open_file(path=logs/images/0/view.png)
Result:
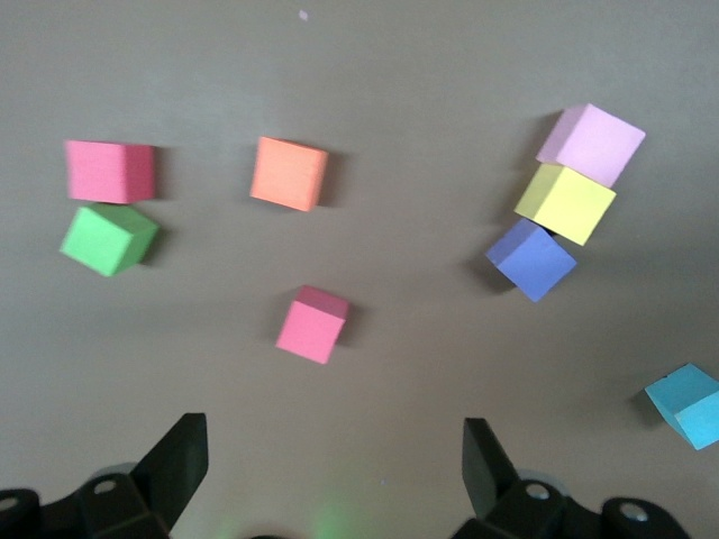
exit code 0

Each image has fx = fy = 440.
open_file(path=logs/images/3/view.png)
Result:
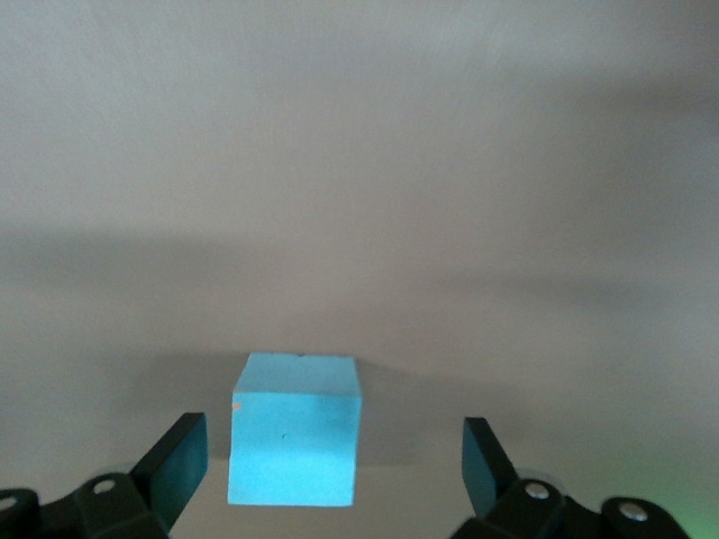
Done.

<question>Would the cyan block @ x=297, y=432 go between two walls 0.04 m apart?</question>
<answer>No.</answer>
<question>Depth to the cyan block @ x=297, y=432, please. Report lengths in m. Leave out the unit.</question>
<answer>0.205</answer>
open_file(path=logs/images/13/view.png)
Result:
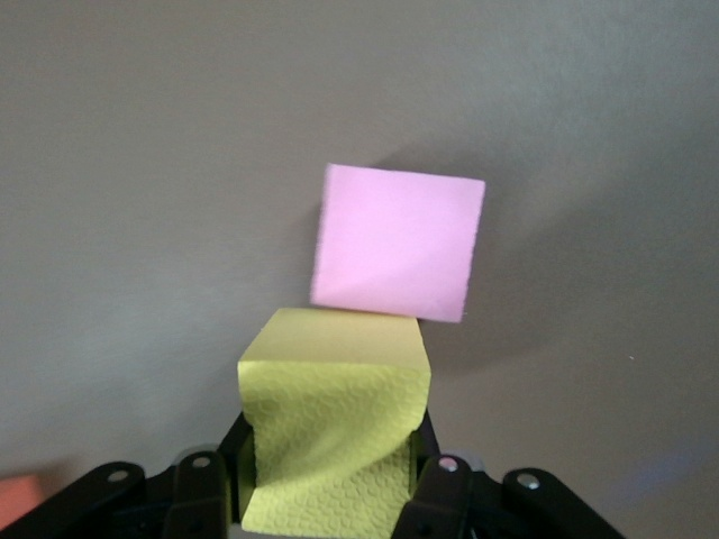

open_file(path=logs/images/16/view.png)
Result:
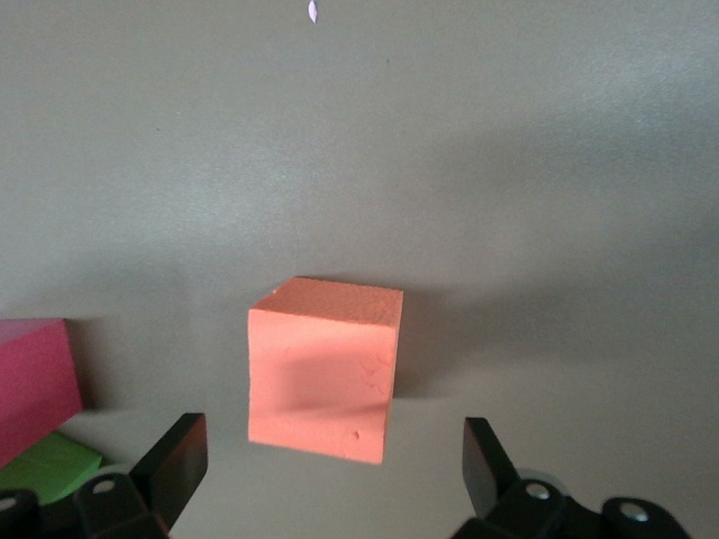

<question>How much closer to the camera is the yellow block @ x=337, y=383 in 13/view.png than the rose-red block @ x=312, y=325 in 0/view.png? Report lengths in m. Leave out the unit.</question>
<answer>0.353</answer>
